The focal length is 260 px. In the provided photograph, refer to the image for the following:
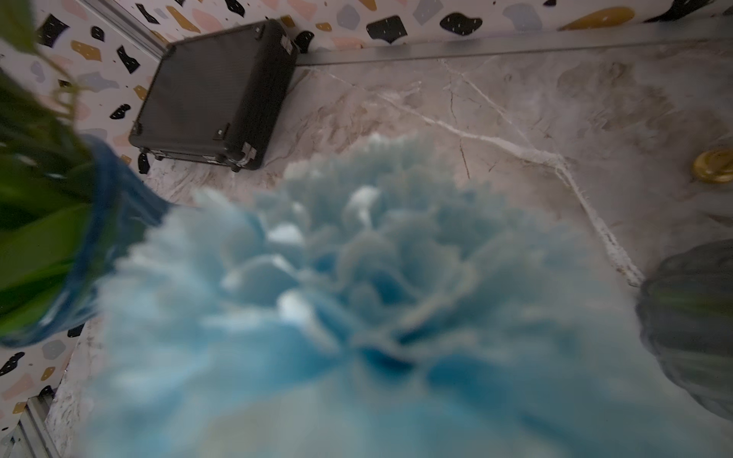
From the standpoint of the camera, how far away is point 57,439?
0.45m

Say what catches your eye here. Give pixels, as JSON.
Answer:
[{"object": "dark ribbed vase", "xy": [690, 324]}]

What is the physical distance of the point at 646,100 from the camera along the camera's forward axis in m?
0.22

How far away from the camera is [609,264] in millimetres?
205

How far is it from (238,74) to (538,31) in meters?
0.39

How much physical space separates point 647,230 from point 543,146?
0.10 m

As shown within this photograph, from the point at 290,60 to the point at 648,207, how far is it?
1.526 ft

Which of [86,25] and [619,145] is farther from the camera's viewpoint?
[86,25]

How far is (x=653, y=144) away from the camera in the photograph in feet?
0.70

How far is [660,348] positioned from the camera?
166 millimetres

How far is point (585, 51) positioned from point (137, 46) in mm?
780

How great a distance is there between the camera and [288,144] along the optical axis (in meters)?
0.39

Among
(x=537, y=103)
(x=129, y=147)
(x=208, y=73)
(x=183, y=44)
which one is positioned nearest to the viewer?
(x=537, y=103)

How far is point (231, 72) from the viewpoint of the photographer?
0.39 m

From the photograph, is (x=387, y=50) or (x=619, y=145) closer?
(x=619, y=145)

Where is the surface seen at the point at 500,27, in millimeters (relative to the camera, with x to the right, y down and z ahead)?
(164, -219, 301)

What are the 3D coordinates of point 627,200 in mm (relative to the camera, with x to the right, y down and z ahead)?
(218, -20, 210)

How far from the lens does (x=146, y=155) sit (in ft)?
1.98
